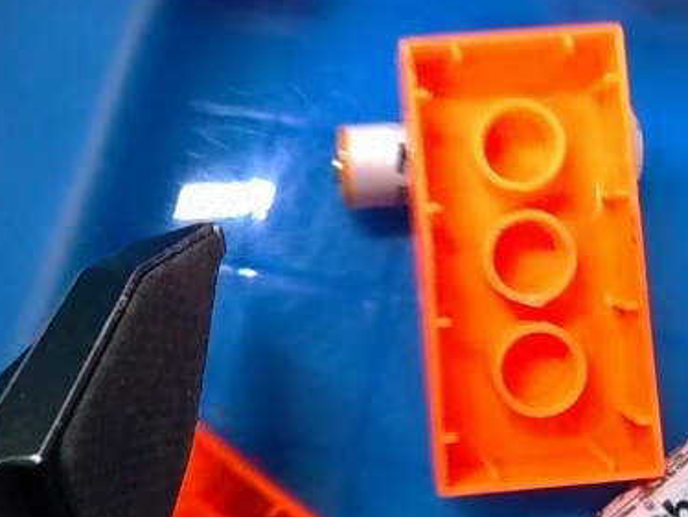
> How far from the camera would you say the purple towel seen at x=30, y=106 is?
This image doesn't seem to have a purple towel in it.
